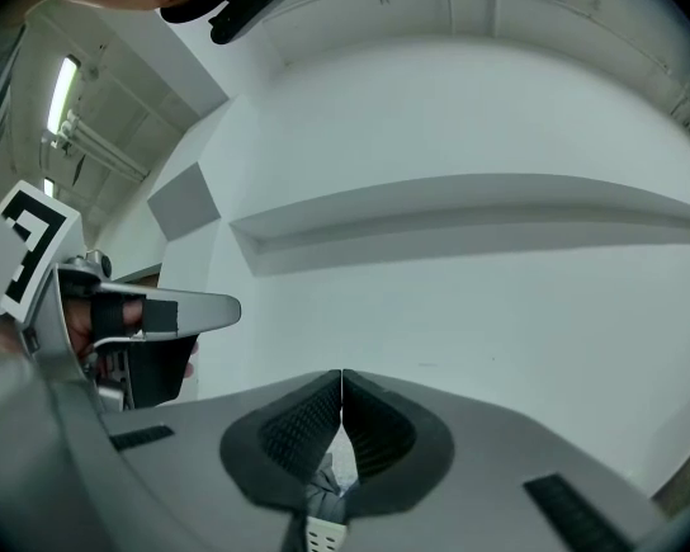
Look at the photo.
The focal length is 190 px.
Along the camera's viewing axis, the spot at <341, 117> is 57.0 cm out.
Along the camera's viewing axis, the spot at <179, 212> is 56.2 cm out.
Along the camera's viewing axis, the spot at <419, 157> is 42.9 cm out.
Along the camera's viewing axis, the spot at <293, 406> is 6.8 cm out.
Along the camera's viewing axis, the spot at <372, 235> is 57.3 cm out.
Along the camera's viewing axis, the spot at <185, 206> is 54.2 cm out.
